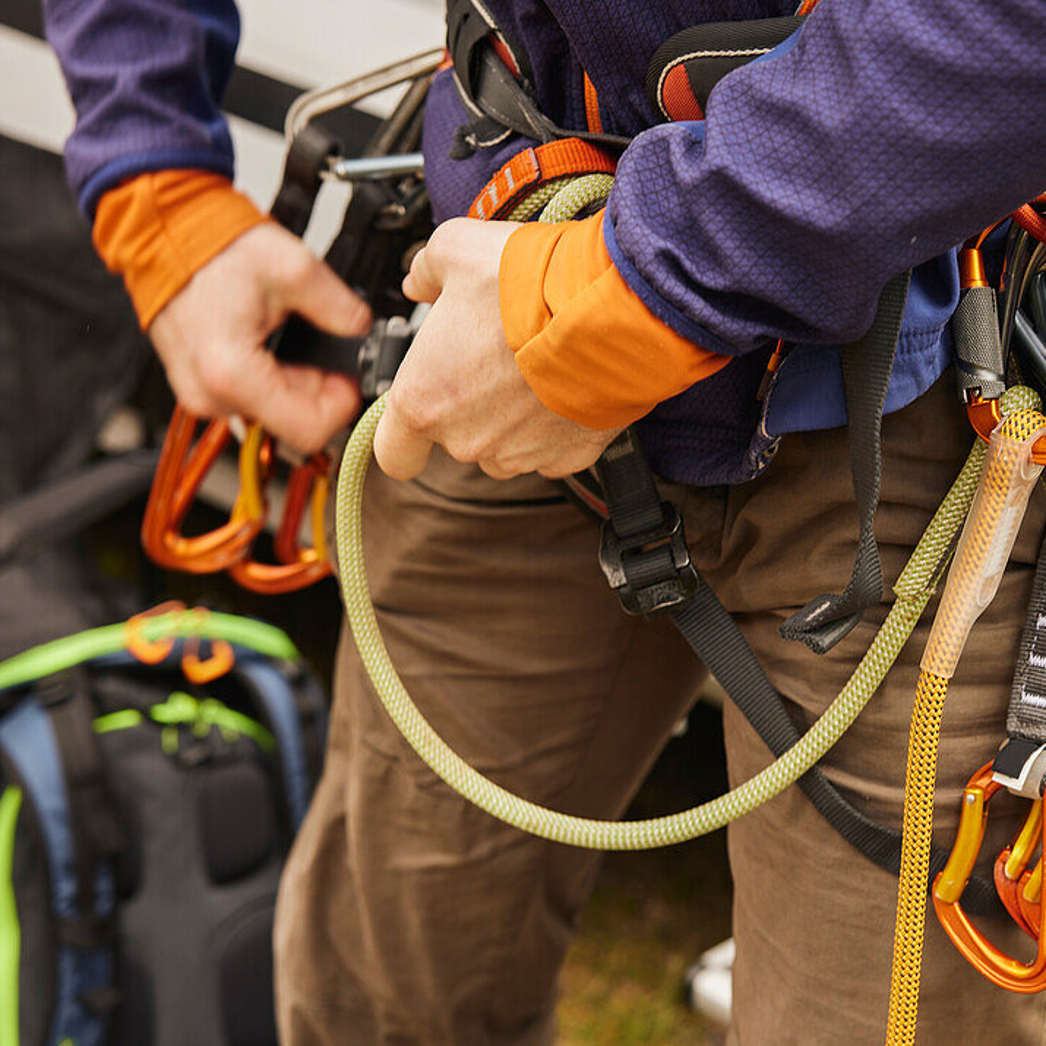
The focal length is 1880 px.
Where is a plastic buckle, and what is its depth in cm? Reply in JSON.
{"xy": [645, 552], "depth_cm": 84.6}
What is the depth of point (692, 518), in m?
0.873
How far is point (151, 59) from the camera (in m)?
1.035
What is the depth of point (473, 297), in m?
0.772
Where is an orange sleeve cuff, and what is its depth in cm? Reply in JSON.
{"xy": [588, 328], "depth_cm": 72.2}
